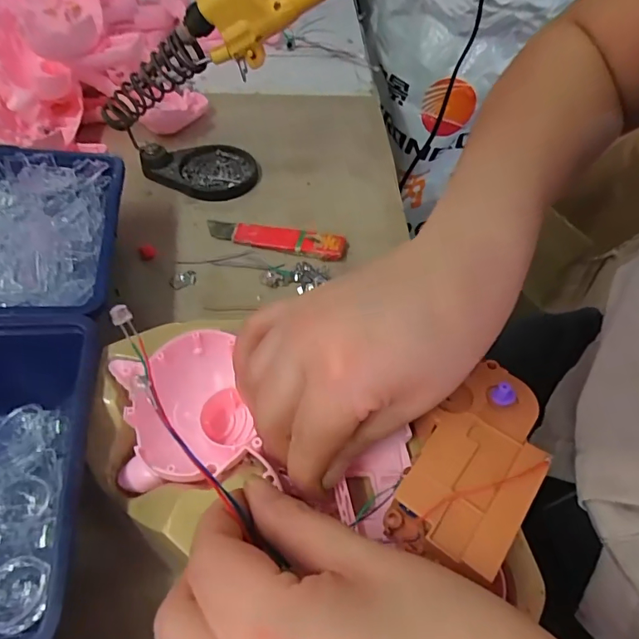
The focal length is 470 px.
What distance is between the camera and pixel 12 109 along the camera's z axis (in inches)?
15.67

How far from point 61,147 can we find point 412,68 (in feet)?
1.746

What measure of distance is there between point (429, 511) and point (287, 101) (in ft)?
1.419

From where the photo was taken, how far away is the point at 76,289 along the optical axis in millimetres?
272

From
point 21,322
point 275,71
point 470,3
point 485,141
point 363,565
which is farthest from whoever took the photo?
point 470,3

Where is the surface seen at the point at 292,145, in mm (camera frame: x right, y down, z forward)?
(-25, -162, 437)

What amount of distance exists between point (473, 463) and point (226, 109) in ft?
1.363

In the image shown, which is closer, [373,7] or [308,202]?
[308,202]

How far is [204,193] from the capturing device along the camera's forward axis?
0.385m

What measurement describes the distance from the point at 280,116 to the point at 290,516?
40.6cm

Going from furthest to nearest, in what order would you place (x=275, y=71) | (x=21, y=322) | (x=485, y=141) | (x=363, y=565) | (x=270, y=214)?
(x=275, y=71), (x=270, y=214), (x=485, y=141), (x=21, y=322), (x=363, y=565)

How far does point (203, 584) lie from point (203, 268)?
24.1 centimetres

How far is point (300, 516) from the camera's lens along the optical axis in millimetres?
157

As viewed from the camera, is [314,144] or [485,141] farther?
[314,144]

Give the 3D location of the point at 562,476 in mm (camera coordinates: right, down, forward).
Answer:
(140, 91, 272)

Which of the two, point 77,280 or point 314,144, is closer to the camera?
point 77,280

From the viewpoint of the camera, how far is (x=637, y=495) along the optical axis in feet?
0.662

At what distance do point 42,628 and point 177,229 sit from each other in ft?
0.893

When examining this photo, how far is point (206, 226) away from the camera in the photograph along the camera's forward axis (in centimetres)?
36.5

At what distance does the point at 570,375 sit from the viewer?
0.321m

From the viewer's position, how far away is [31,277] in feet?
0.871

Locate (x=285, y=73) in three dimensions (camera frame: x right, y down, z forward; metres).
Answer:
(-0.039, -0.283, 0.541)

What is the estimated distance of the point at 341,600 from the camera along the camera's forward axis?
0.392 feet
